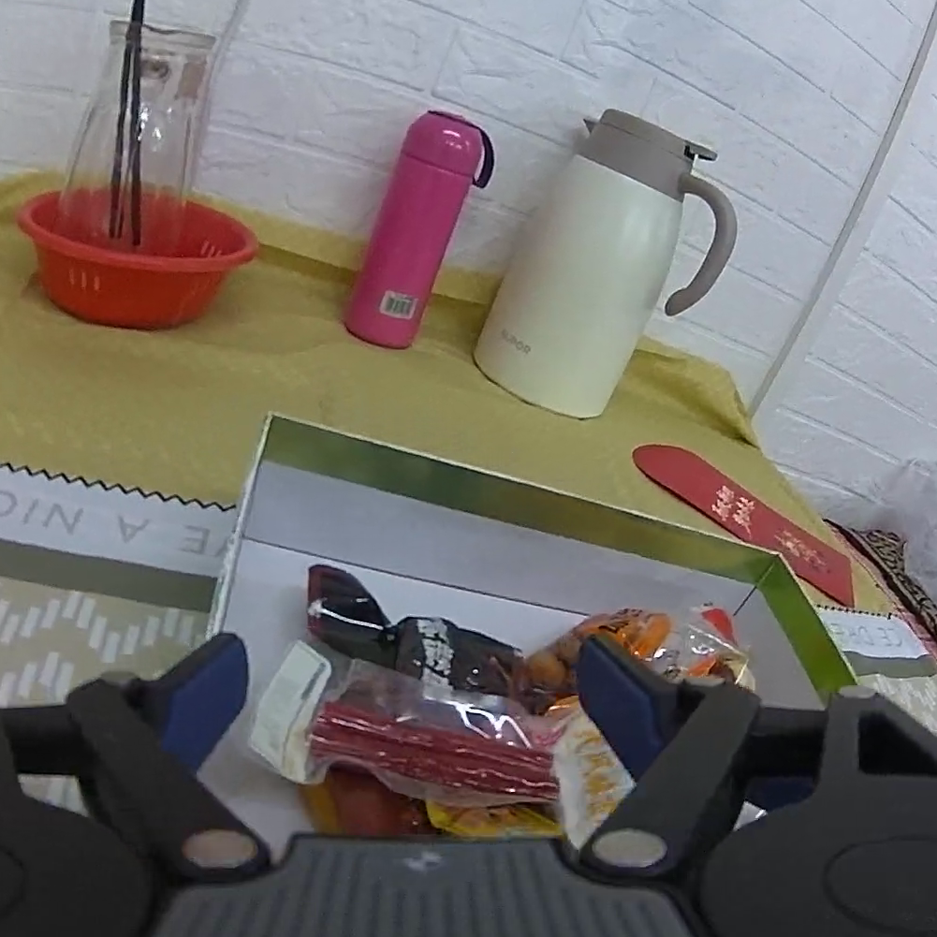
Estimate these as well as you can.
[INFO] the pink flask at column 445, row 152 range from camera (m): 0.499
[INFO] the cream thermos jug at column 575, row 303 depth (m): 0.547
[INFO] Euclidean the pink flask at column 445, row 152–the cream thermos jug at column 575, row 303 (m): 0.161
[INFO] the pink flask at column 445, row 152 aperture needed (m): 0.061
